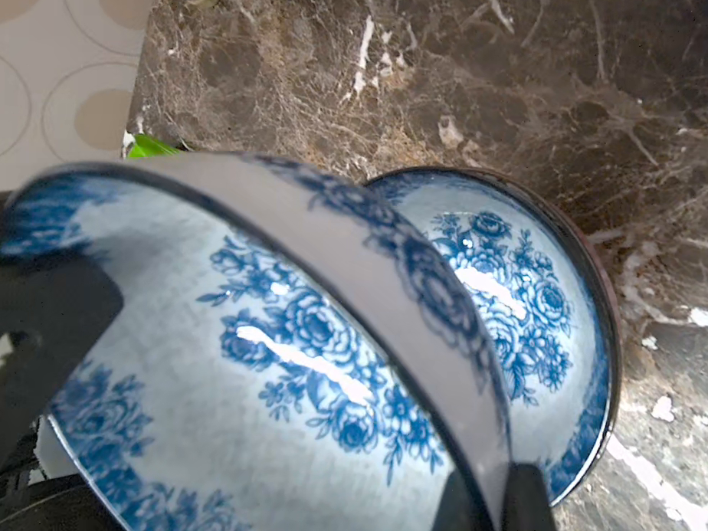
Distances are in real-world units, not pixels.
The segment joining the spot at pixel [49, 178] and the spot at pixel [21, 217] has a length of 2 cm.
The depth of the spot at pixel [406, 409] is 15 cm.
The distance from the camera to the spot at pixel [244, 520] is 15 cm.
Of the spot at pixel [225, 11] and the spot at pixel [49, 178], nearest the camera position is the spot at pixel [49, 178].
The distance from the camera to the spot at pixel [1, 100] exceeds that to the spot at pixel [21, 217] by 36 cm.
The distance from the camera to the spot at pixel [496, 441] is 8 cm.
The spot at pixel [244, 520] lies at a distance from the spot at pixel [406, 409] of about 5 cm.
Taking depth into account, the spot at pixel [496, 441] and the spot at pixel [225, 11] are 36 cm apart.
